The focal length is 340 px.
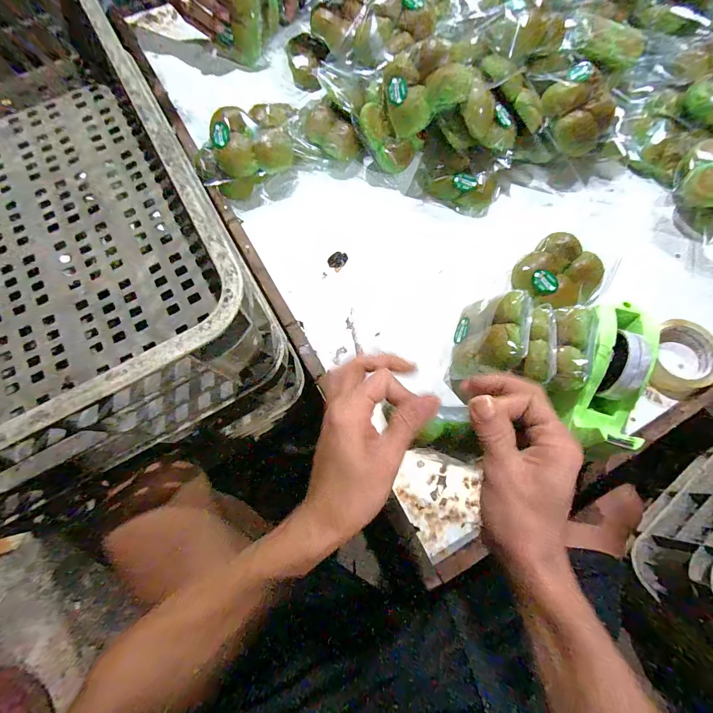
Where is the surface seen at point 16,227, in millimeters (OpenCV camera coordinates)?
(-435, -164, 438)

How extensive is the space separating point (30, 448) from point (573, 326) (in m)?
0.53

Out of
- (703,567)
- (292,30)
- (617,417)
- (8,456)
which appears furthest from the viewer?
(292,30)

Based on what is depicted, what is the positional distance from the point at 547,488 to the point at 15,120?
78.1cm

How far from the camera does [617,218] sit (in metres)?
0.57

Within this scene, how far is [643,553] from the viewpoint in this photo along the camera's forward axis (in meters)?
0.55

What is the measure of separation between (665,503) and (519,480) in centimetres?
59.3

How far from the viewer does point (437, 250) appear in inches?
21.32

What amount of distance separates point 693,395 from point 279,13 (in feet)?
3.15

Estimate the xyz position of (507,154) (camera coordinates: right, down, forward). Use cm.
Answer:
(23.5, -31.4, 53.3)

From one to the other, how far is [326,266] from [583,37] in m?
0.54

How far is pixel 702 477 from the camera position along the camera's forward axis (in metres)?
0.58

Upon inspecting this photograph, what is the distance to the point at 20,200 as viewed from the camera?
45.4 centimetres

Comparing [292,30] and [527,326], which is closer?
[527,326]

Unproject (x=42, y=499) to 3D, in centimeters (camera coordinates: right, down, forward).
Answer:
(-31.1, 14.1, 33.9)

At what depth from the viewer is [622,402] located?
1.298 ft

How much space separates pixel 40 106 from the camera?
49.3cm

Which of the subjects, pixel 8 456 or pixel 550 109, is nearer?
pixel 8 456

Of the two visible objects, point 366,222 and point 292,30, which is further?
point 292,30

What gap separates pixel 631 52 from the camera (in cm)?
53.6

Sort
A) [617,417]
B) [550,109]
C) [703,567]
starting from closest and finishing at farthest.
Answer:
[617,417] → [703,567] → [550,109]

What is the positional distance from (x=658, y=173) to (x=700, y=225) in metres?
0.11

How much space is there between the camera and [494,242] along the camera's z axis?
550 mm
